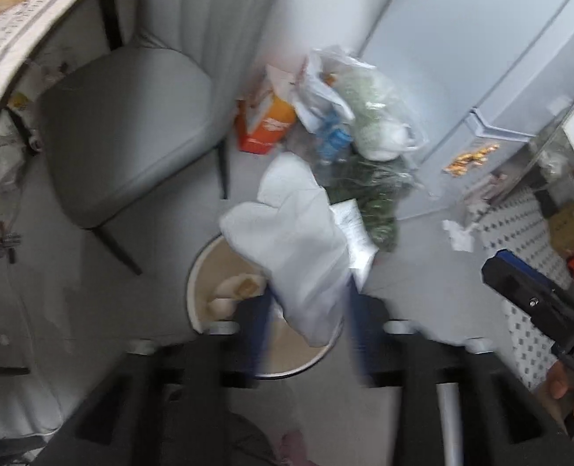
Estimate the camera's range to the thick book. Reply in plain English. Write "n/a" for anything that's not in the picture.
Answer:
n/a
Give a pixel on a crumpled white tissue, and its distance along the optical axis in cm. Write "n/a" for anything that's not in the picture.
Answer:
(295, 244), 10.0 cm
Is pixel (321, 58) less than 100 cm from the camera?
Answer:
Yes.
